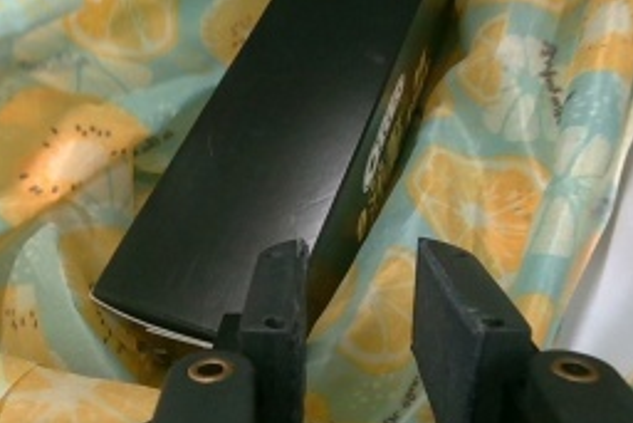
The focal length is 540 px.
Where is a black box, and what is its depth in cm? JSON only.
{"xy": [278, 174], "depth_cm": 14.2}
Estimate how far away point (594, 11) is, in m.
0.181
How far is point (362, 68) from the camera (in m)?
0.157
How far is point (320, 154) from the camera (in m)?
0.143
